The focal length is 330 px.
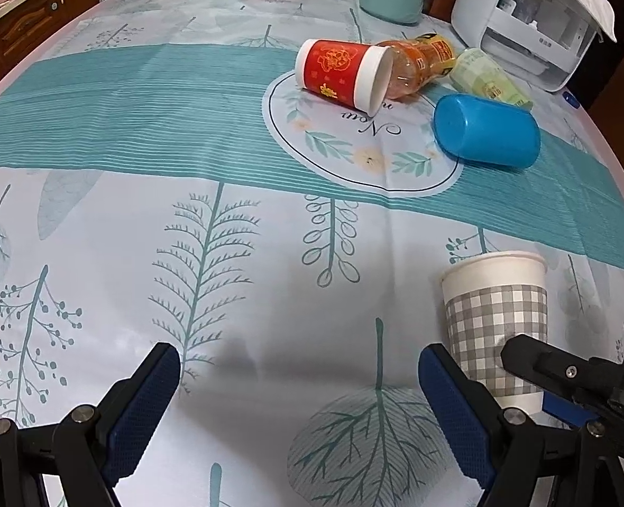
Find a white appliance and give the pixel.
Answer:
(530, 12)

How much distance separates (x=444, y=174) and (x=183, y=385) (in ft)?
0.853

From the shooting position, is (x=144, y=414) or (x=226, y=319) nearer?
(x=144, y=414)

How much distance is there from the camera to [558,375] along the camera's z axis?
0.101 m

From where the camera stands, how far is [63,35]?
0.334 meters

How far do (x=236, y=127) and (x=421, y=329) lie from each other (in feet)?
0.691

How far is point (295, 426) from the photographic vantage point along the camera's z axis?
153 millimetres

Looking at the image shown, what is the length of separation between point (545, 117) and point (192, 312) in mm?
575

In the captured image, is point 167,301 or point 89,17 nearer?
point 167,301

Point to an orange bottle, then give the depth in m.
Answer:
(419,60), 0.269 m

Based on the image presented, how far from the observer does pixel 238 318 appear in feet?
0.580

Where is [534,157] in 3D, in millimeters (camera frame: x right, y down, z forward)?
(224, -96, 260)

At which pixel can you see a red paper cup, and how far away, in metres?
(342, 73), 0.246 metres

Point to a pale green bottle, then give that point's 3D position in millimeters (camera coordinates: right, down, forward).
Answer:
(487, 78), at (212, -208, 306)

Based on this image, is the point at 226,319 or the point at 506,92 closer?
the point at 226,319

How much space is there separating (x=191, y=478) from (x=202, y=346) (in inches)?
2.94

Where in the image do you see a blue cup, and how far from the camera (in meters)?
(485, 131), 0.244 meters

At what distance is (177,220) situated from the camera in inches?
7.89

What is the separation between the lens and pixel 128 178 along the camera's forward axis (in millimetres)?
211

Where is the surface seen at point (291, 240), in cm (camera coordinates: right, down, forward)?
(-1.3, -0.8, 20.8)

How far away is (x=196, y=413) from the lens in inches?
5.81

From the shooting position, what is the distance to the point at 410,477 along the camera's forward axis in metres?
0.145
